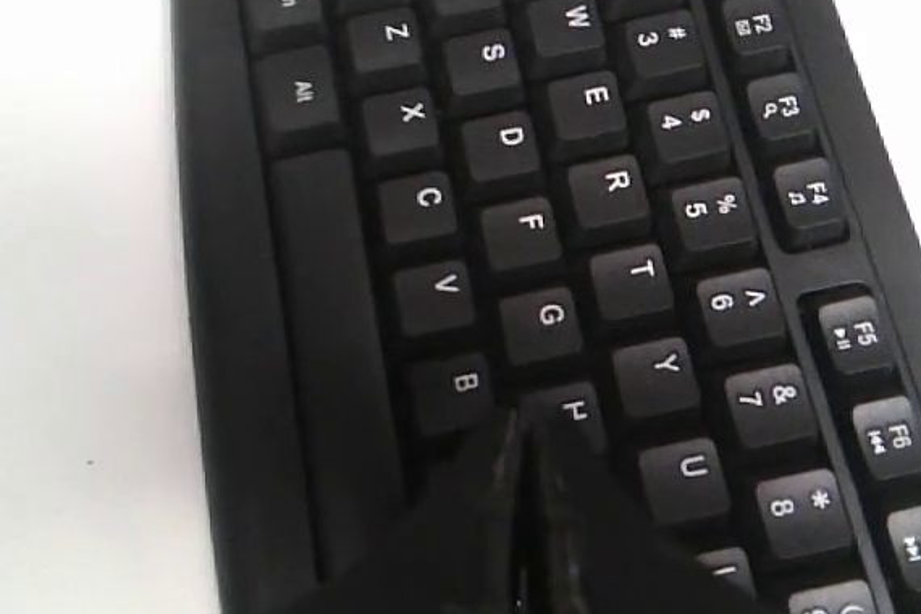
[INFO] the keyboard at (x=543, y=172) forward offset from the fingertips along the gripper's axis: 6.1 cm
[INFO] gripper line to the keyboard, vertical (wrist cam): up 3.8 cm
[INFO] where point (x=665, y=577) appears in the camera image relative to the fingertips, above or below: below
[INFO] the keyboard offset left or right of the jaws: right 0.5 cm
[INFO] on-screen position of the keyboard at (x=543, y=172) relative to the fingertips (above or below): above
